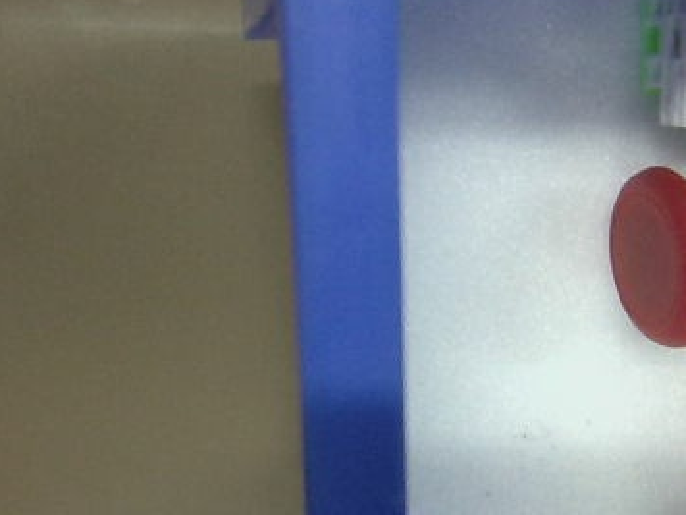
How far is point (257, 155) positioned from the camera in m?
0.28

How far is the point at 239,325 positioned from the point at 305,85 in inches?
8.12

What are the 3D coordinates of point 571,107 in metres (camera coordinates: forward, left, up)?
(0.243, -0.062, 0.041)

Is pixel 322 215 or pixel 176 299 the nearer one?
pixel 322 215

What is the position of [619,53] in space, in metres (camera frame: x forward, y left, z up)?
(0.241, -0.074, 0.055)

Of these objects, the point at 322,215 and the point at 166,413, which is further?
the point at 166,413

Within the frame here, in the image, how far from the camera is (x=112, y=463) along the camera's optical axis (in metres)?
0.30

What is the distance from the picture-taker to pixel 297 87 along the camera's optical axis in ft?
0.29

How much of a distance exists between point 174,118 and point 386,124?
19.6 cm

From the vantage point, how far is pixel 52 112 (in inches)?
10.83

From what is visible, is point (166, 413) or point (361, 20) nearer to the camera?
point (361, 20)

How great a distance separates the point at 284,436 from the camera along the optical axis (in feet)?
0.98

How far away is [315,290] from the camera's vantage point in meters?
0.09

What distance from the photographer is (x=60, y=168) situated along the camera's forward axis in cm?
27.8

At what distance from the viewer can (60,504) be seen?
30.0 centimetres

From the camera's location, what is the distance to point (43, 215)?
0.921 ft

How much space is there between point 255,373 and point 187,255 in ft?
0.15

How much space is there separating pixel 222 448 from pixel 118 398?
0.04 metres

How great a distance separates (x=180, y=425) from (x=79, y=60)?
0.401 ft

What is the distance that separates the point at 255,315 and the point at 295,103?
20.4 cm

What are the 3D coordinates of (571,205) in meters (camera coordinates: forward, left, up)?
(0.250, -0.063, 0.014)
